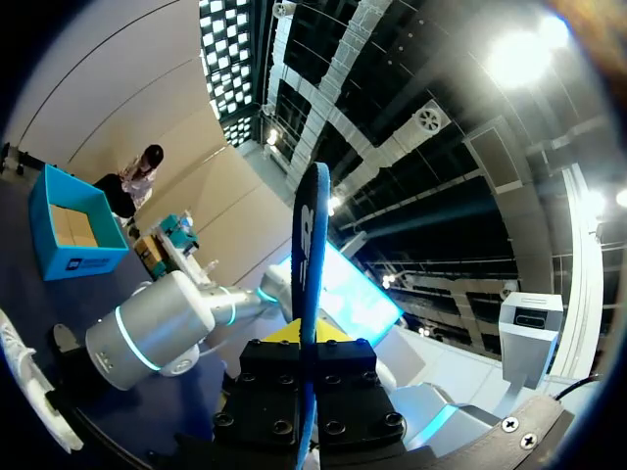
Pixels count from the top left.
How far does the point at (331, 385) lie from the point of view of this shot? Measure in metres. 0.07 m.
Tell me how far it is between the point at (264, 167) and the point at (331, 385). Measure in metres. It comes to 8.01 m.
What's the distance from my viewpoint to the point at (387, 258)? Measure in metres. Estimated at 6.90 m.
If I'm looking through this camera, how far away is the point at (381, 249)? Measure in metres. I'd say 6.89 m.
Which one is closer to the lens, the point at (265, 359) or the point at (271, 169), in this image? That's the point at (265, 359).
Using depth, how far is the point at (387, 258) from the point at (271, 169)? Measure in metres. Approximately 5.31 m.
